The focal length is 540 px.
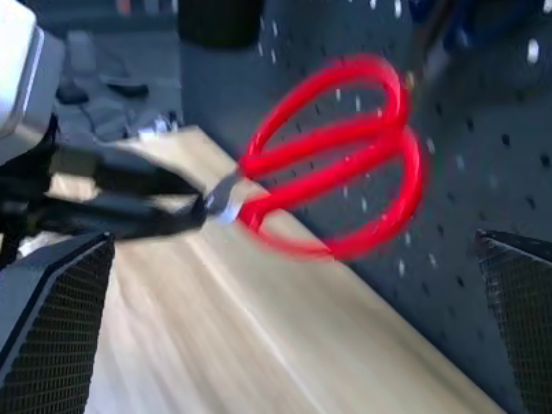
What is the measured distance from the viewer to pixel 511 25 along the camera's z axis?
250 millimetres

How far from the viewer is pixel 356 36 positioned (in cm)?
35.5

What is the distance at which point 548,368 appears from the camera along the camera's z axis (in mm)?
85

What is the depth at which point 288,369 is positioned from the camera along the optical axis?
350 millimetres

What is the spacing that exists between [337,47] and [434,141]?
10.5 cm

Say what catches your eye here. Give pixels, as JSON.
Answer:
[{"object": "held scissors", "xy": [336, 158]}]

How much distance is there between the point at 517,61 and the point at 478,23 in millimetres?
25

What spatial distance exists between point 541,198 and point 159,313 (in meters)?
0.257

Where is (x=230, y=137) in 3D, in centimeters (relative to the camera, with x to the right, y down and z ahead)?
(-5.0, -7.6, 58.5)

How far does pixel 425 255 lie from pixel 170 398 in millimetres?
185

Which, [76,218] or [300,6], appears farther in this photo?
[300,6]

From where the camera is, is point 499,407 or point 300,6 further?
point 300,6

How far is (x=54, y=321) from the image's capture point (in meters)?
0.073

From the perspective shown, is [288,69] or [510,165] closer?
[510,165]

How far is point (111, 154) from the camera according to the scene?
0.232 meters

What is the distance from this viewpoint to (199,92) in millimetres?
631

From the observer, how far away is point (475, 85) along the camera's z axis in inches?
11.21

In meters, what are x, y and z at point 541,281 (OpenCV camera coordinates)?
(0.041, 0.012, 0.086)
